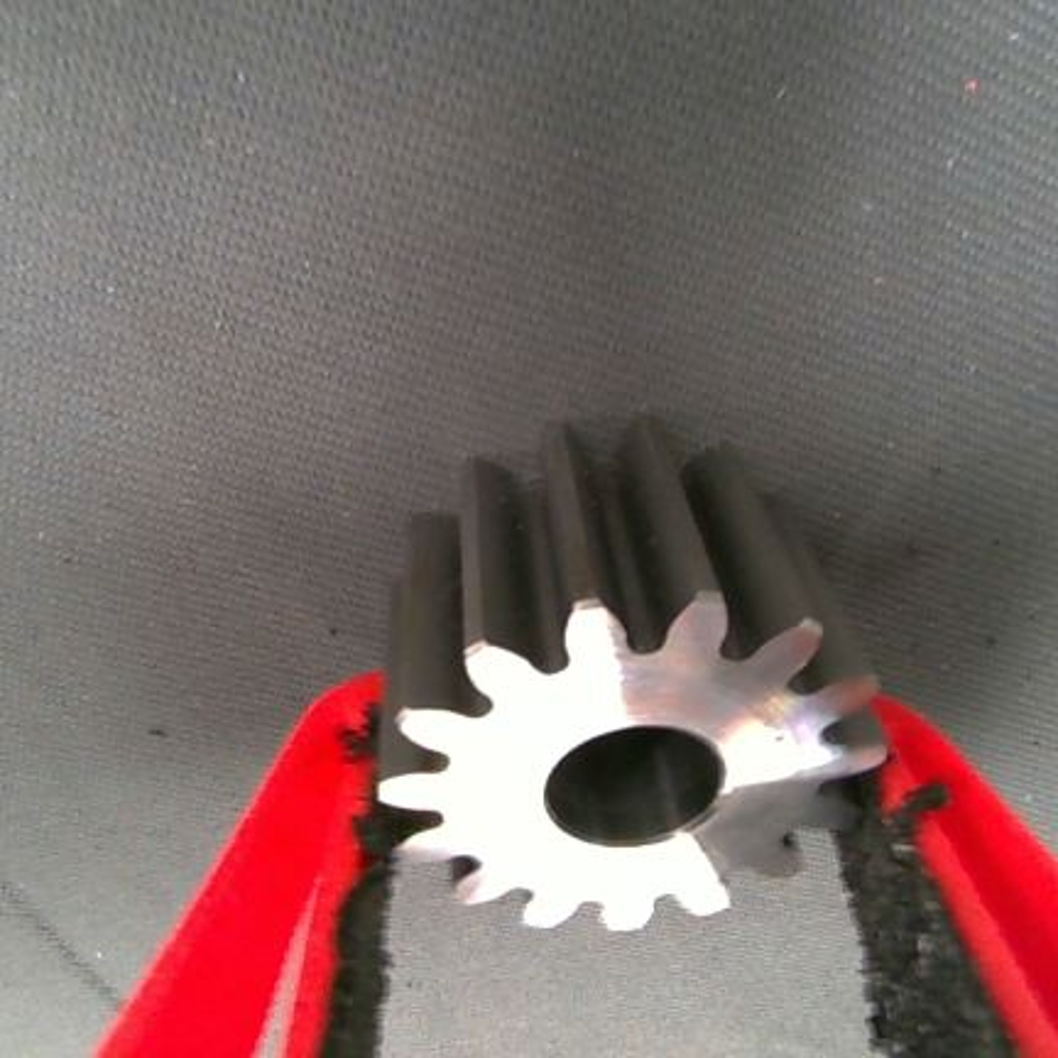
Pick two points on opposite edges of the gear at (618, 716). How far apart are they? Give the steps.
Real span ≈ 4.1 cm
Edges: (532, 491), (693, 912)
Apparent span = sqrt((693 - 532)^2 + (912 - 491)^2) = 451 px
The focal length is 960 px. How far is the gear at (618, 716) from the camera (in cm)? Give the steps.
Distance from the camera = focal length * real span / apparent span = 960 * 4.1 / 451 = 8.7 cm
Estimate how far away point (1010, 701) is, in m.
0.113
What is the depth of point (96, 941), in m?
0.126
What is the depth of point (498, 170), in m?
0.073
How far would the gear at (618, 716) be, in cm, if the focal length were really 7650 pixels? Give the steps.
Distance from the camera = focal length * real span / apparent span = 7650 * 4.1 / 451 = 69.5 cm
